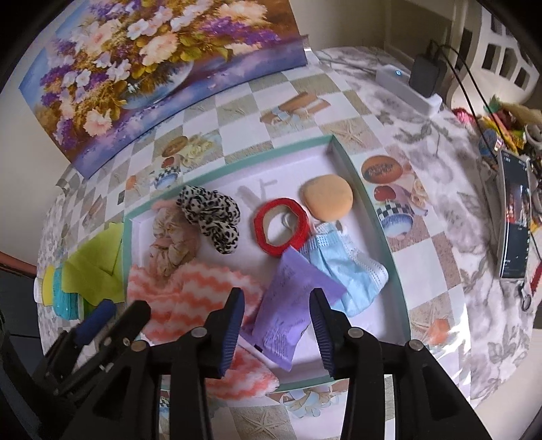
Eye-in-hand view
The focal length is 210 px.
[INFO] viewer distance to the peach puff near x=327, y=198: 19cm
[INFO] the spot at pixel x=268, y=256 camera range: 21cm
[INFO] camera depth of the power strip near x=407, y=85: 21cm
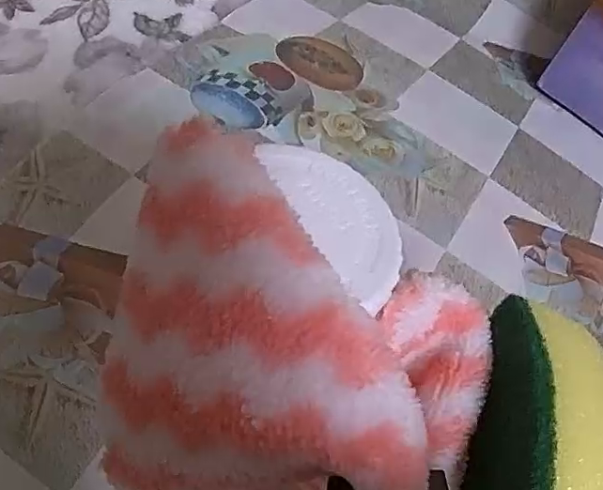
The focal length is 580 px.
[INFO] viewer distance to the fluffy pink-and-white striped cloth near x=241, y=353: 10cm
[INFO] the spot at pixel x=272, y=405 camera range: 10cm
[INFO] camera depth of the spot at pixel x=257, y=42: 32cm
